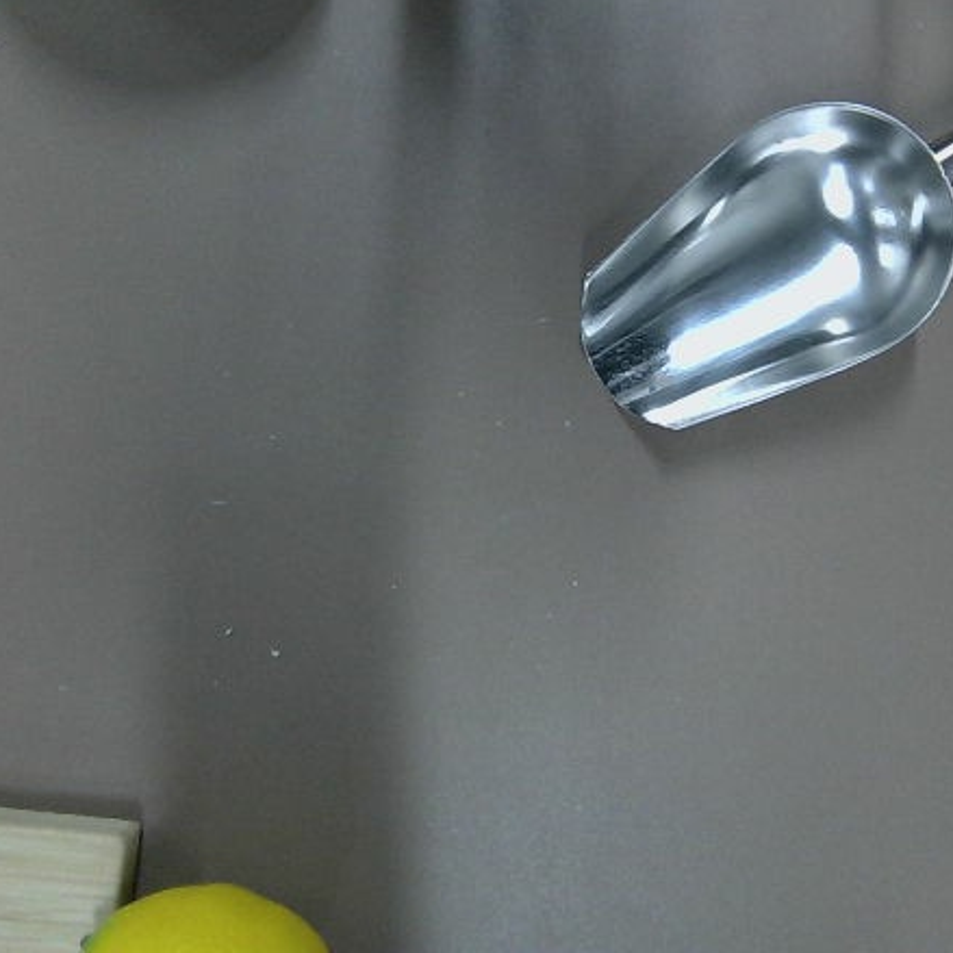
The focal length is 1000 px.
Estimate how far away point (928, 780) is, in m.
0.398
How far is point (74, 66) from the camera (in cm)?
39.1
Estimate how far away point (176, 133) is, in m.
0.392
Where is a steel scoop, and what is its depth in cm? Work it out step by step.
Position in the image: (804, 252)
Edge pixels: (792, 109), (945, 287)
Size in pixels = √((945 − 792)² + (287 − 109)²) = 235 px
Physical size ≈ 8.7 cm
Depth = focal length × physical size ÷ size in pixels = 1000 × 8.7 ÷ 235 = 37.0 cm
